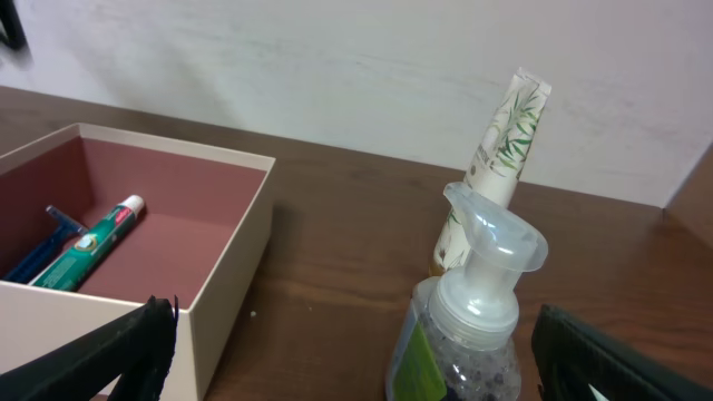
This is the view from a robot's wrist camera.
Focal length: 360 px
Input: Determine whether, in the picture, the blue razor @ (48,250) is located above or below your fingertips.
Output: Above
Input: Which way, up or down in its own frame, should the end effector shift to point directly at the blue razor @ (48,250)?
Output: Down
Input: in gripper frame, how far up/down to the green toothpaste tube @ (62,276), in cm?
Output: 9.8 centimeters down
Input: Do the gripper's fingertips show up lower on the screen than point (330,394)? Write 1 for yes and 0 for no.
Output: 0
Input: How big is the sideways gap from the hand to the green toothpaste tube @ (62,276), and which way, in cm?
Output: 22.5 centimeters left
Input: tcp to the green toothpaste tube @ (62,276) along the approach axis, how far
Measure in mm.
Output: About 153 millimeters
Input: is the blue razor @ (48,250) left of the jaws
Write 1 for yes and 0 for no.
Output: 1
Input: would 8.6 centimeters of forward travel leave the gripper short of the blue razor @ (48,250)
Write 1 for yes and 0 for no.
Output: 1
